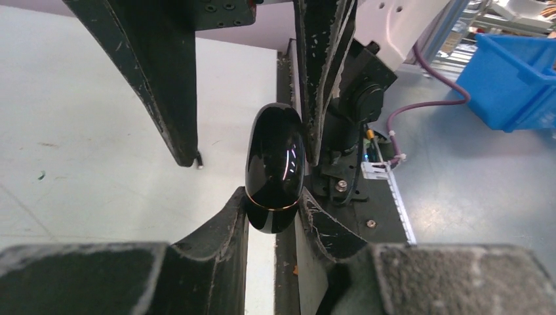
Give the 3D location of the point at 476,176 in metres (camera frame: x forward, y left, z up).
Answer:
(0.415, -0.292, -0.027)

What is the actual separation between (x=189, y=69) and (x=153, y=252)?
0.433 feet

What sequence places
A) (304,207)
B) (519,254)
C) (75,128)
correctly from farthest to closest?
(75,128), (304,207), (519,254)

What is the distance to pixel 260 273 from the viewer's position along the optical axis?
268 millimetres

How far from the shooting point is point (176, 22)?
0.457ft

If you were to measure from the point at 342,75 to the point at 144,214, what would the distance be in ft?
0.819

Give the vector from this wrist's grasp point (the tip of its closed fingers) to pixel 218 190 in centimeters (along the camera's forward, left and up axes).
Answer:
(17.4, 6.8, -1.9)

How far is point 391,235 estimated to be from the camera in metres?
0.318

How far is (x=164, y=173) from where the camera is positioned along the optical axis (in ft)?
1.069

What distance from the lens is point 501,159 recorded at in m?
0.455

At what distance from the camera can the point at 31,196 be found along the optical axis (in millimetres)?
280

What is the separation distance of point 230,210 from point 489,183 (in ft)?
1.460

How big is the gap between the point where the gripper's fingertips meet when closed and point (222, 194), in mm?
184

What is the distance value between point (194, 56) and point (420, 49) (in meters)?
0.611

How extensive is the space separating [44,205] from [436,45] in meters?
0.715

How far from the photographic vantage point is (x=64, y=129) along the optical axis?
0.343 metres

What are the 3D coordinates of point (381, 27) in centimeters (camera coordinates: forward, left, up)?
(27.0, -9.8, 12.6)

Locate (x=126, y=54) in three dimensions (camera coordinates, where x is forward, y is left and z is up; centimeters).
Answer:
(11.1, 6.1, 4.1)

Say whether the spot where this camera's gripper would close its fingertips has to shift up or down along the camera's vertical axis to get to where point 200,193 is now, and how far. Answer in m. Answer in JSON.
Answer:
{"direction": "down", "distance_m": 0.022}

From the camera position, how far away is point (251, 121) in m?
0.414

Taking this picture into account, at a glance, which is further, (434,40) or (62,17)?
(434,40)

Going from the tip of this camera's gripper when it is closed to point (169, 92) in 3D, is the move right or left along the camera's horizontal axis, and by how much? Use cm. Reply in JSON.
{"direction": "left", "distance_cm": 4.9}

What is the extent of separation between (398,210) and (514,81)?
1.059 feet

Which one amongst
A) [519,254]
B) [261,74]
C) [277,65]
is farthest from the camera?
[277,65]

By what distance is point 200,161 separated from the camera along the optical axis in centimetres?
34.3

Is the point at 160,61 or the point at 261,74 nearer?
the point at 160,61

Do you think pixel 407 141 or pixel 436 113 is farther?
pixel 436 113
